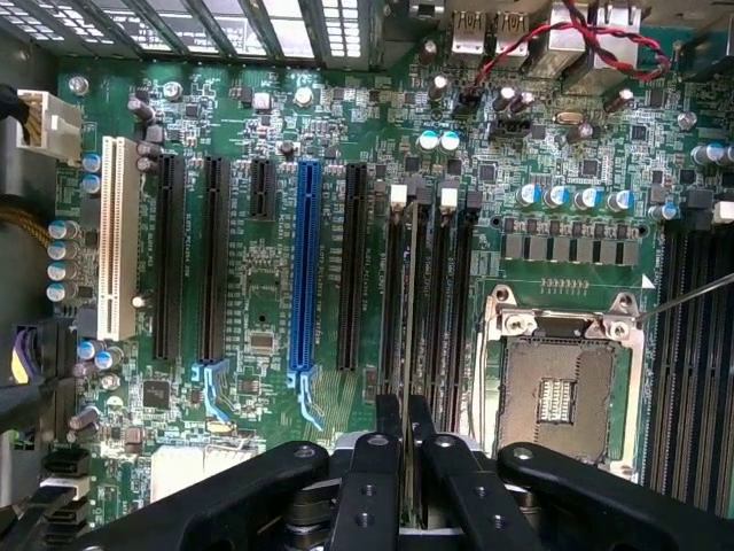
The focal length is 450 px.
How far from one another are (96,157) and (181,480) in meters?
0.148

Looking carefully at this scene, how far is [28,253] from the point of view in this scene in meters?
0.193

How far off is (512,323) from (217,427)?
14.1 centimetres

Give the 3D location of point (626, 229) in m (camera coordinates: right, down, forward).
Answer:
(0.117, -0.023, 0.201)

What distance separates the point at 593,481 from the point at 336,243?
0.456 feet

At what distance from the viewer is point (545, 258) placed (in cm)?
19.8

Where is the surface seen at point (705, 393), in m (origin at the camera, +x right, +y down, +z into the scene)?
(0.153, 0.051, 0.201)

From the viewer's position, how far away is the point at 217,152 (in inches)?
7.92

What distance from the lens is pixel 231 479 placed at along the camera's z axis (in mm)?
91

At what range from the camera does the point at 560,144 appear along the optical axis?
20.0 cm

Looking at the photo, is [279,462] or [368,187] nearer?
[279,462]

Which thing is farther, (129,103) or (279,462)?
(129,103)

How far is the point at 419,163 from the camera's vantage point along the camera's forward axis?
20.1 centimetres

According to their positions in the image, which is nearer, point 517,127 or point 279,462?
point 279,462

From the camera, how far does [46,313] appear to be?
203 millimetres

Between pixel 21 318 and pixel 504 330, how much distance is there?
21.0cm

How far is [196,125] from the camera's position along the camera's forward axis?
7.89 inches

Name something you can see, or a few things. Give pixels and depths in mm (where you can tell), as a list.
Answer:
- CPU socket (562,390): 204 mm
- ram (407,332)
- white clip (399,192): 184 mm
